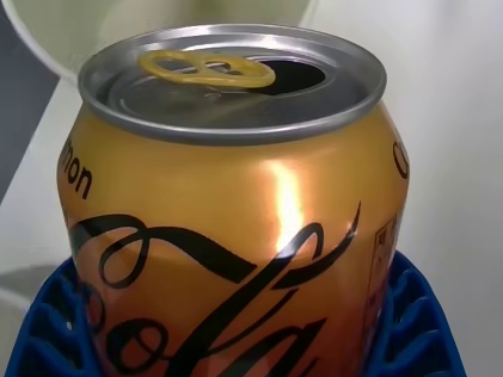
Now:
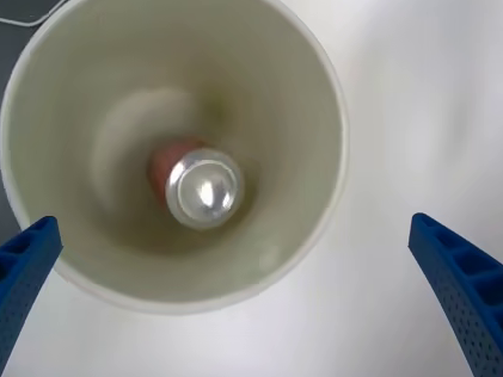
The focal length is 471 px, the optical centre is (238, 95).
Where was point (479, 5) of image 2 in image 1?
out of view
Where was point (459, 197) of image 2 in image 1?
[459, 63]
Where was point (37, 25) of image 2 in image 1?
out of view
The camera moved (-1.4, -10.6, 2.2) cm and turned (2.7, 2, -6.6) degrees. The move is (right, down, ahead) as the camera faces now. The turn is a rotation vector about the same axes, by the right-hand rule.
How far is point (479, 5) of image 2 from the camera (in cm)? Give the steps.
Match in image 1: out of view, so can't triangulate
Depth ≈ 64.6 cm
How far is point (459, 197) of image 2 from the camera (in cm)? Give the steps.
Match in image 1: (459, 63)
Lens distortion: small
Without the rotation = (459, 63) rotated by (-2.7, -2, 6.6) degrees = (440, 110)
Parallax in y = 110 − 197 = -87 px
Pixels from centre = 110 − 95 = 15 px
Depth = (focal length × move down − pixels from centre × move ahead) / parallax = (471 × (-10.6) − 15 × 2.2) / (-87) = (-4992.6 − 33) / (-87) = -5025.6 / (-87) = 57.8 cm
